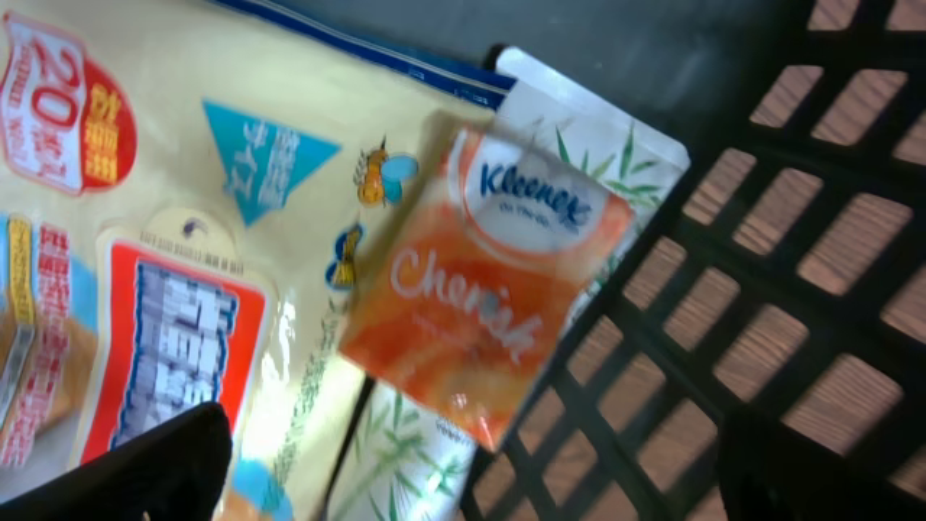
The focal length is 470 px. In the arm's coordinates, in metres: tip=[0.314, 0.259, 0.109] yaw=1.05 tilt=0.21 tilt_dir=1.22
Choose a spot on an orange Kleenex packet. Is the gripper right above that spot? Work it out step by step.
Orange Kleenex packet: pixel (492, 290)
Where the gripper would land: (436, 340)
Gap right in the image ≈ 0.015 m
Gap up in the image ≈ 0.014 m
Image right, in the arm's axes = (cos(yaw), sin(yaw)) = (cos(1.05), sin(1.05)) = (0.498, 0.867)
Image up, in the arm's axes = (-sin(yaw), cos(yaw)) = (-0.867, 0.498)
Move = gap right × image right + gap up × image up = 0.015 × (0.498, 0.867) + 0.014 × (-0.867, 0.498) = (-0.005, 0.020) m
New position = tip + move = (0.314, 0.259) + (-0.005, 0.020) = (0.309, 0.279) m
Distance to move = √((-0.005)² + 0.020²) = 0.021 m
Lined up (within 0.02 m)? 0.021 ≥ 0.02, so no
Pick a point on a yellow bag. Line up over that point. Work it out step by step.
Yellow bag: pixel (174, 290)
Where the gripper would land: (436, 340)
Gap right in the image ≈ -0.068 m
Gap up in the image ≈ 0.010 m
Image right, in the arm's axes = (cos(yaw), sin(yaw)) = (cos(1.05), sin(1.05)) = (0.498, 0.867)
Image up, in the arm's axes = (-sin(yaw), cos(yaw)) = (-0.867, 0.498)
Move = gap right × image right + gap up × image up = -0.068 × (0.498, 0.867) + 0.010 × (-0.867, 0.498) = (-0.043, -0.054) m
New position = tip + move = (0.314, 0.259) + (-0.043, -0.054) = (0.271, 0.205) m
Distance to move = √((-0.043)² + (-0.054)²) = 0.069 m
Lined up already (within 0.02 m)? 0.069 ≥ 0.02, so no
